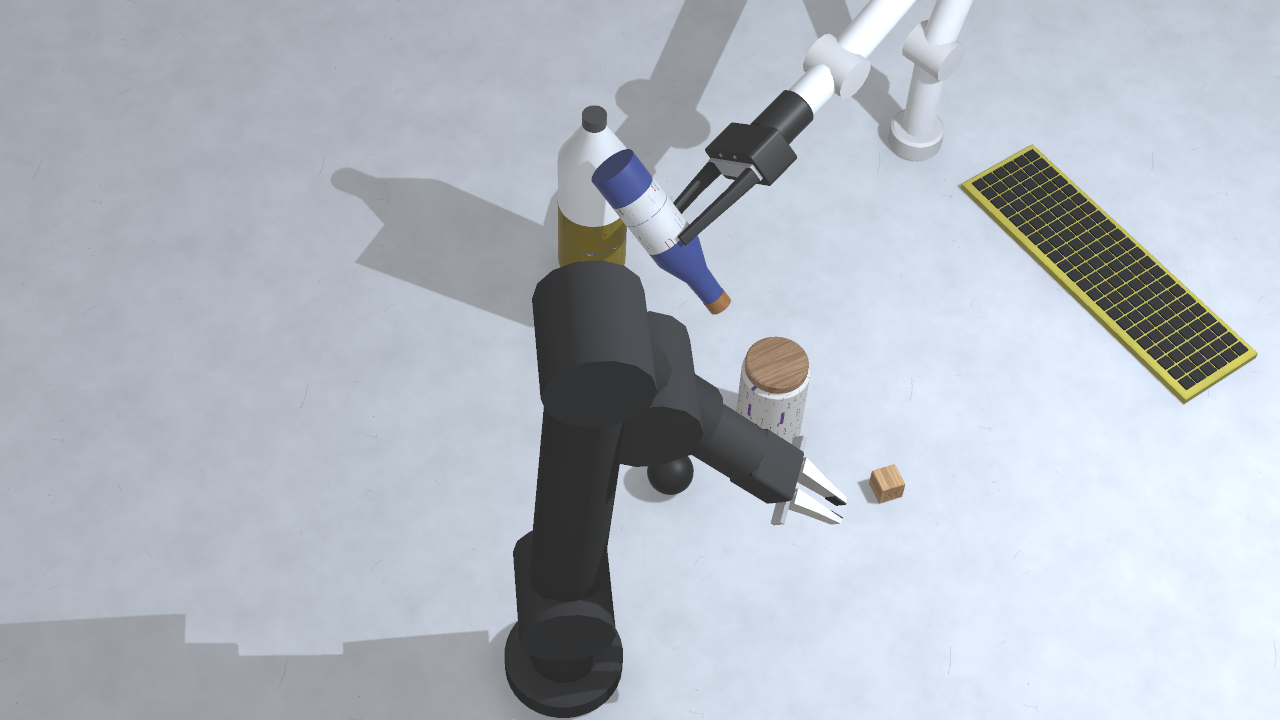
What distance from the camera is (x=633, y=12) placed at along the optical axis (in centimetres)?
290.4

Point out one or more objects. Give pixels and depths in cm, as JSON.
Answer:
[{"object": "ball", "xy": [671, 476], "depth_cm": 237.8}, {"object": "keyboard", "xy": [1109, 273], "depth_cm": 262.3}]

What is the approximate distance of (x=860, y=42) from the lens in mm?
2427

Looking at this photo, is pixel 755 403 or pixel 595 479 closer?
pixel 595 479

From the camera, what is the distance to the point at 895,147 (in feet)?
9.01

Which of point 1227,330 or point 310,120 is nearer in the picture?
point 1227,330

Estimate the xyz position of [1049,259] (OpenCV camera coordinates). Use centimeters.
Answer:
(54.4, -13.3, 263.8)

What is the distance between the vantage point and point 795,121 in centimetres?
240.4

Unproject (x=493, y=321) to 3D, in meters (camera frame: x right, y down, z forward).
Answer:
(-0.189, -0.050, 2.566)

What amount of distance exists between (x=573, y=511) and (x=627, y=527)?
0.46 meters

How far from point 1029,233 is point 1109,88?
0.32m

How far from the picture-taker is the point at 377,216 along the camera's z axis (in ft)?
8.74

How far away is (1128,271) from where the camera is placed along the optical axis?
262.6cm

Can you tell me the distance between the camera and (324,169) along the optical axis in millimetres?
2708

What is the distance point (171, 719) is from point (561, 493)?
2.005 feet

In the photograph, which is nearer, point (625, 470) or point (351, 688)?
point (351, 688)

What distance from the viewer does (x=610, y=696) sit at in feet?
7.39

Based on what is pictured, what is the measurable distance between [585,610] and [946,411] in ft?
2.12
